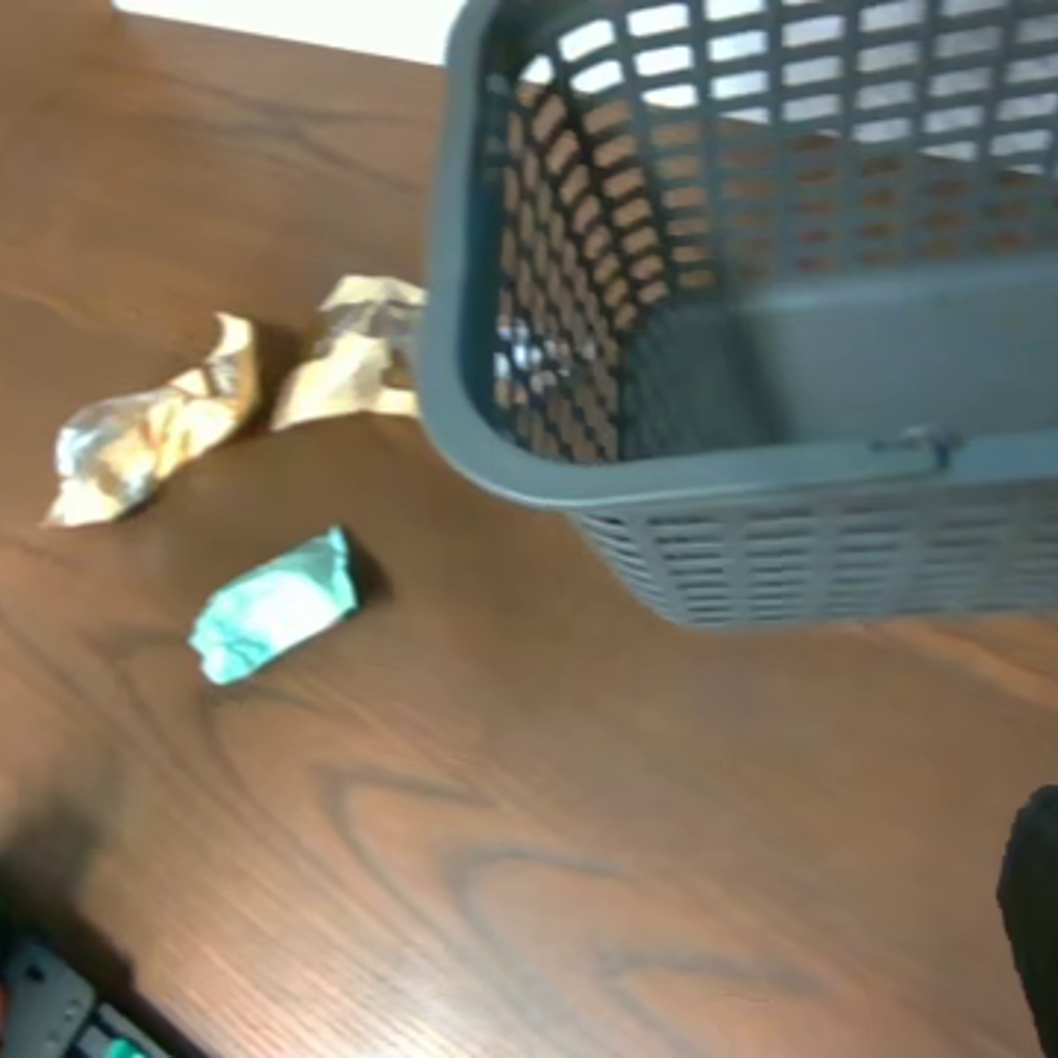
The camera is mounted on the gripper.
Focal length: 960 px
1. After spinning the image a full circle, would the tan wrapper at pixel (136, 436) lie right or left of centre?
left
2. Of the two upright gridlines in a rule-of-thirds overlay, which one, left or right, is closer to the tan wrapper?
left
